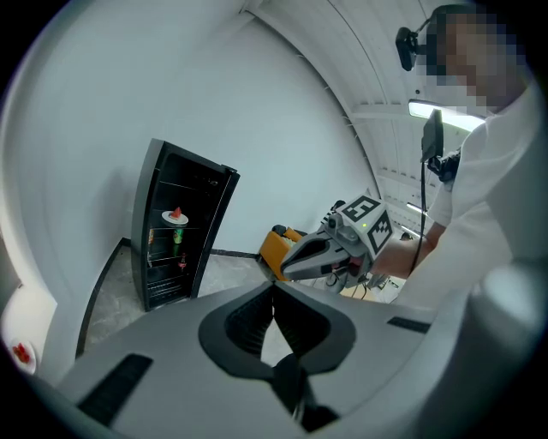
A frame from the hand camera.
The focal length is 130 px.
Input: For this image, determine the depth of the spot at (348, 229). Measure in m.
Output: 0.193 m
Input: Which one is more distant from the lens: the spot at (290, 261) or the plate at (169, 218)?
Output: The plate at (169, 218)
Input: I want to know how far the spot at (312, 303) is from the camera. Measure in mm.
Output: 69 mm
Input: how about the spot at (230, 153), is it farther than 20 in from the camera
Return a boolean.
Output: True
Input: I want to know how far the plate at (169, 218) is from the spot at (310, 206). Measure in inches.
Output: 74.5 in
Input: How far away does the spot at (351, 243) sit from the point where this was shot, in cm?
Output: 17.9 cm
